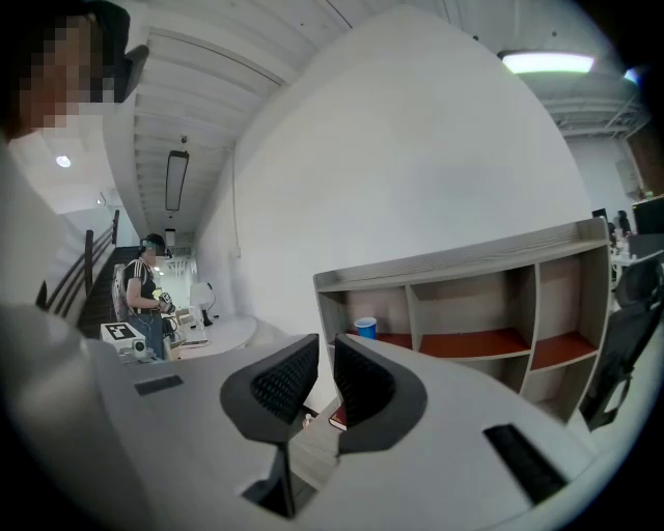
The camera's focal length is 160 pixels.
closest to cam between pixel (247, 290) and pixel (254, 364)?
pixel (254, 364)
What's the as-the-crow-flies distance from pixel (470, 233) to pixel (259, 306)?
approx. 130.6 centimeters
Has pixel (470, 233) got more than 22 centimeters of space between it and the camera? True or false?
true
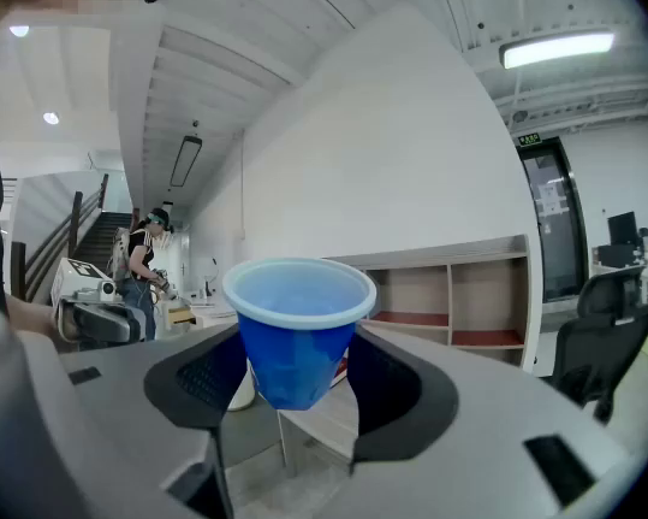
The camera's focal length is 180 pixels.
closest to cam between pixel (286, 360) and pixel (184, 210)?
pixel (286, 360)
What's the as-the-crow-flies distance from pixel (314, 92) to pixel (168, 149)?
approx. 215.8 centimeters
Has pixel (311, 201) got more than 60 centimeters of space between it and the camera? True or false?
true
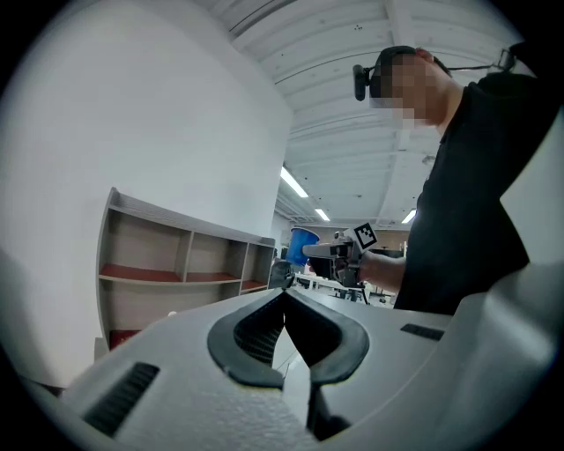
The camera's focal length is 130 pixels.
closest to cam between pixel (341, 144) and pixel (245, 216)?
pixel (245, 216)
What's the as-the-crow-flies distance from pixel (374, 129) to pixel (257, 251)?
approx. 209.5 centimeters
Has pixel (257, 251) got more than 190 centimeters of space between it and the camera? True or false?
false
